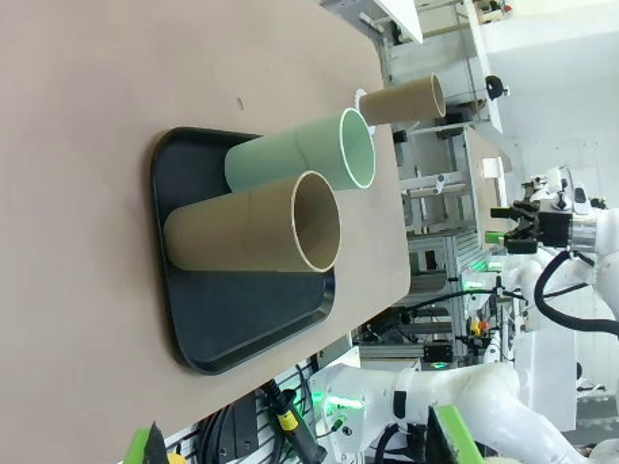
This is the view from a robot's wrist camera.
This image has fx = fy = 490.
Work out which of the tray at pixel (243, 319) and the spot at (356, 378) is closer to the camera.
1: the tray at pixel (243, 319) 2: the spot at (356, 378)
1: the tray at pixel (243, 319)
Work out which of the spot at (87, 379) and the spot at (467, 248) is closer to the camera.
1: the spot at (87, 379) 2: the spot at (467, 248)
1: the spot at (87, 379)
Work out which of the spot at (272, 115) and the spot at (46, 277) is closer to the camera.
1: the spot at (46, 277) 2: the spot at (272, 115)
1: the spot at (46, 277)
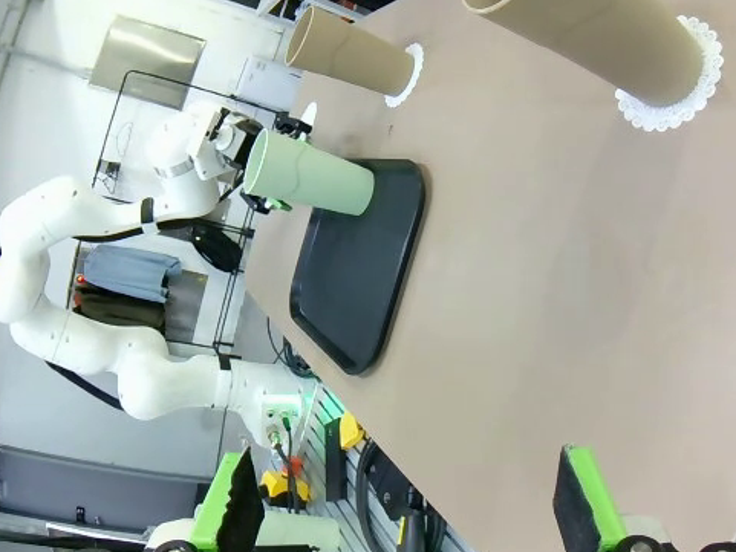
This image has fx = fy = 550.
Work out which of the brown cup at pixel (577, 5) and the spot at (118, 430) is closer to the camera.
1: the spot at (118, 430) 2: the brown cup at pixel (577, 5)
2: the brown cup at pixel (577, 5)
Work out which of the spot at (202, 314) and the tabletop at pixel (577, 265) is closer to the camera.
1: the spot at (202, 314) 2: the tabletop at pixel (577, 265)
2: the tabletop at pixel (577, 265)
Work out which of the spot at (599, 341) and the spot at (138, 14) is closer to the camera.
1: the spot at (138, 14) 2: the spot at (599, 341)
2: the spot at (599, 341)
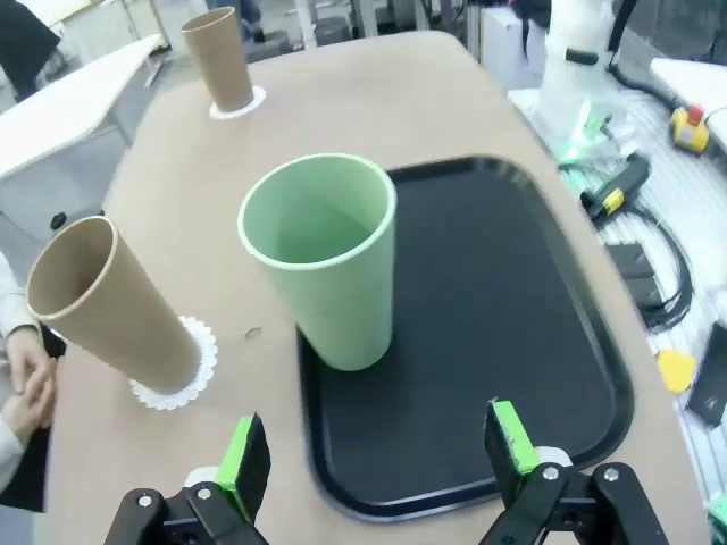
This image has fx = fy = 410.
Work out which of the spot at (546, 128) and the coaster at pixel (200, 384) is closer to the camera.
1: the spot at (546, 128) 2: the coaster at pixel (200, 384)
2: the coaster at pixel (200, 384)
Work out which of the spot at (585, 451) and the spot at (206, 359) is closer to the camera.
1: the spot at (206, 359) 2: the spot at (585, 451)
2: the spot at (585, 451)
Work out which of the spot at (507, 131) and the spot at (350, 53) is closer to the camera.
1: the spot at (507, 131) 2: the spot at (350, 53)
1: the spot at (507, 131)
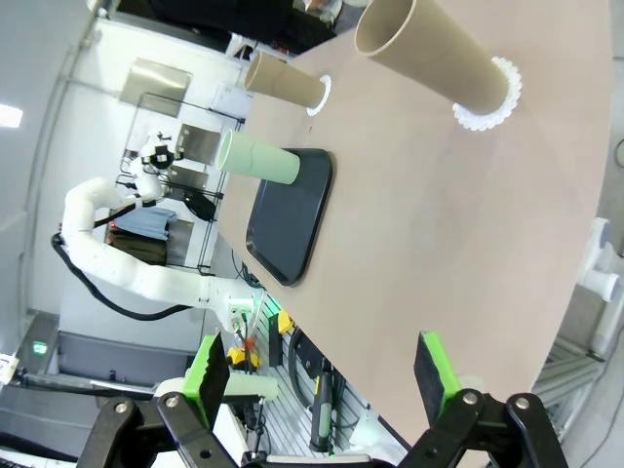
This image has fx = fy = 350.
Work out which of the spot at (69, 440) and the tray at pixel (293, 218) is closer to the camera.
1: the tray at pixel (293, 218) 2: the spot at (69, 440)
1: the tray at pixel (293, 218)
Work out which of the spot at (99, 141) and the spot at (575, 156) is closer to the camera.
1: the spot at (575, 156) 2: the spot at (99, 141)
1: the spot at (575, 156)
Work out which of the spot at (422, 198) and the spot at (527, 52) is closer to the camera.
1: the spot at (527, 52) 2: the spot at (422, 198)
1: the spot at (527, 52)
